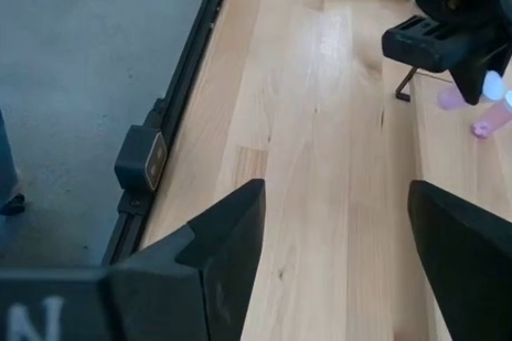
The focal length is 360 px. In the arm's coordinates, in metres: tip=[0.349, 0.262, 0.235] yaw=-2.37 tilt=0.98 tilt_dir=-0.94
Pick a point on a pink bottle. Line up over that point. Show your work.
Pink bottle: pixel (509, 108)
Going straight down, the gripper lands at: (252, 323)
Gap right in the picture: about 0.249 m
Gap up in the picture: about 0.203 m
Picture right, in the arm's axes = (cos(yaw), sin(yaw)) = (cos(-2.37), sin(-2.37)) = (-0.717, -0.697)
Picture up, in the arm's axes = (-sin(yaw), cos(yaw)) = (0.697, -0.717)
Move = gap right * picture right + gap up * picture up = 0.249 * (-0.717, -0.697) + 0.203 * (0.697, -0.717) = (-0.037, -0.319) m
New position = tip + move = (0.349, 0.262) + (-0.037, -0.319) = (0.312, -0.057) m
Distance to move = sqrt((-0.037)^2 + (-0.319)^2) = 0.321 m
Lined up to begin with (within 0.02 m)? 0.321 >= 0.02, so no
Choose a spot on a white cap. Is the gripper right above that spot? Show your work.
White cap: pixel (492, 88)
Going straight down, the gripper lands at: (252, 323)
Gap right in the picture: about 0.188 m
Gap up in the picture: about 0.179 m
Picture right, in the arm's axes = (cos(yaw), sin(yaw)) = (cos(-2.37), sin(-2.37)) = (-0.717, -0.697)
Picture up, in the arm's axes = (-sin(yaw), cos(yaw)) = (0.697, -0.717)
Move = gap right * picture right + gap up * picture up = 0.188 * (-0.717, -0.697) + 0.179 * (0.697, -0.717) = (-0.010, -0.259) m
New position = tip + move = (0.349, 0.262) + (-0.010, -0.259) = (0.339, 0.003) m
Distance to move = sqrt((-0.010)^2 + (-0.259)^2) = 0.259 m
Lined up (within 0.02 m)? 0.259 >= 0.02, so no
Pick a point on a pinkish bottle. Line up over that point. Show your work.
Pinkish bottle: pixel (450, 99)
Going straight down, the gripper lands at: (252, 323)
Gap right in the picture: about 0.180 m
Gap up in the picture: about 0.204 m
Picture right, in the arm's axes = (cos(yaw), sin(yaw)) = (cos(-2.37), sin(-2.37)) = (-0.717, -0.697)
Picture up, in the arm's axes = (-sin(yaw), cos(yaw)) = (0.697, -0.717)
Move = gap right * picture right + gap up * picture up = 0.180 * (-0.717, -0.697) + 0.204 * (0.697, -0.717) = (0.013, -0.272) m
New position = tip + move = (0.349, 0.262) + (0.013, -0.272) = (0.362, -0.010) m
Distance to move = sqrt(0.013^2 + (-0.272)^2) = 0.272 m
Lined up to begin with (within 0.02 m)? 0.272 >= 0.02, so no
